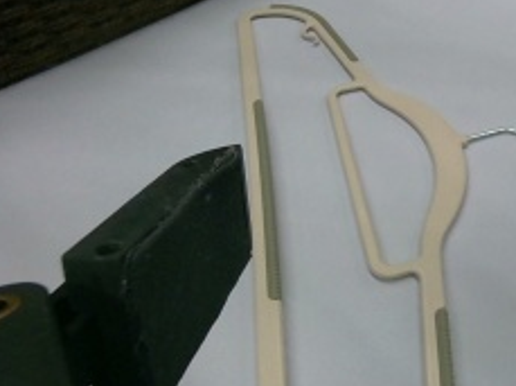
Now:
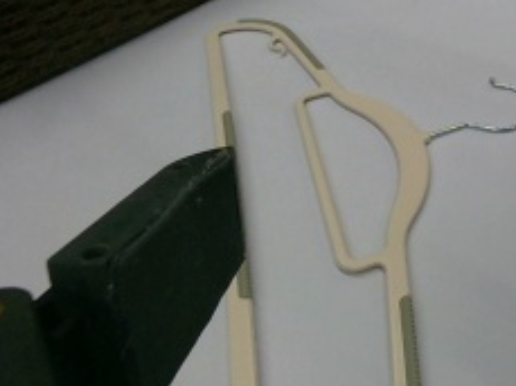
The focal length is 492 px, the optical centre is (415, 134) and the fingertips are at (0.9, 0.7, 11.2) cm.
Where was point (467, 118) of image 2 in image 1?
[506, 123]
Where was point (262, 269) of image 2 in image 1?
[292, 270]
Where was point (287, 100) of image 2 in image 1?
[319, 92]
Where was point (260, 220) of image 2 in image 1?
[291, 217]
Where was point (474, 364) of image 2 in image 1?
[511, 385]
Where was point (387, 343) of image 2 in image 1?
[421, 357]
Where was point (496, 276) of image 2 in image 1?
out of view
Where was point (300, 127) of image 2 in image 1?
[333, 122]
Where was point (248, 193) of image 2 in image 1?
[279, 188]
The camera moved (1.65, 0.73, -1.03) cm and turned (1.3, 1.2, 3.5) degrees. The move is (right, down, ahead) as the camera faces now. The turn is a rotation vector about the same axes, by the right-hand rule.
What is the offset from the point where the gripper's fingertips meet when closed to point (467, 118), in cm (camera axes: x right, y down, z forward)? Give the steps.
Match in image 1: (506, 123)
Lens distortion: small
With the camera's turn undone = (506, 123) rotated by (-1.3, -1.2, -3.5) degrees = (495, 129)
Parallax in x = 495 − 467 = 28 px
Pixels from centre = 495 − 415 = 80 px
Depth = (focal length × move right − pixels from centre × move ahead) / parallax = (492 × 1.65 − 80 × (-1.03)) / 28 = (811.8 − (-82.4)) / 28 = 894.2 / 28 = 31.9 cm
Right of the camera = (x − centre x) × depth / focal length = (467 − 415) × 31.9 / 492 = 3.4 cm
Down from the camera = (y − centre y) × depth / focal length = (118 − 134) × 31.9 / 492 = -1.0 cm
Offset = (right, down, depth) − fingertips = (3.4, -1.0, 31.9) − (0.9, 0.7, 11.2) = (2.5, -1.7, 20.7) cm
If I closed now, would that point be between the fingertips? no
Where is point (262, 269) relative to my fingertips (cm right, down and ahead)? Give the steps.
Match in image 1: (292, 270)
Lens distortion: small
With the camera's turn undone = (292, 270) rotated by (-1.3, -1.2, -3.5) degrees = (289, 291)
Parallax in x = 289 − 262 = 27 px
Pixels from centre = 289 − 415 = -126 px
Depth = (focal length × move right − pixels from centre × move ahead) / parallax = (492 × 1.65 − (-126) × (-1.03)) / 27 = (811.8 − 129.78) / 27 = 682.02 / 27 = 25.3 cm
Right of the camera = (x − centre x) × depth / focal length = (262 − 415) × 25.3 / 492 = -7.9 cm
Down from the camera = (y − centre y) × depth / focal length = (269 − 134) × 25.3 / 492 = 6.9 cm
Offset = (right, down, depth) − fingertips = (-7.9, 6.9, 25.3) − (0.9, 0.7, 11.2) = (-8.8, 6.2, 14.1) cm
If I closed now, would that point be between the fingertips? no
